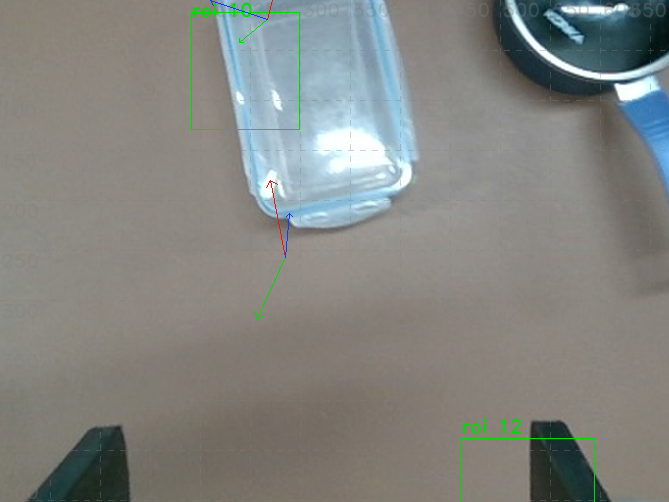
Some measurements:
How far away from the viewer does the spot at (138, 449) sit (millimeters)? 648
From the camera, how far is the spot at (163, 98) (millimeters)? 639
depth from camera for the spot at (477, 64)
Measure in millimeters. 616
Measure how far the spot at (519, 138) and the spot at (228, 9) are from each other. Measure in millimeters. 283
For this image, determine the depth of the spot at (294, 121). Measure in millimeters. 569
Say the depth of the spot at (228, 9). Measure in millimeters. 565
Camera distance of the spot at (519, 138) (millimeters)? 615
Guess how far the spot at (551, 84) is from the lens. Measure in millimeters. 586
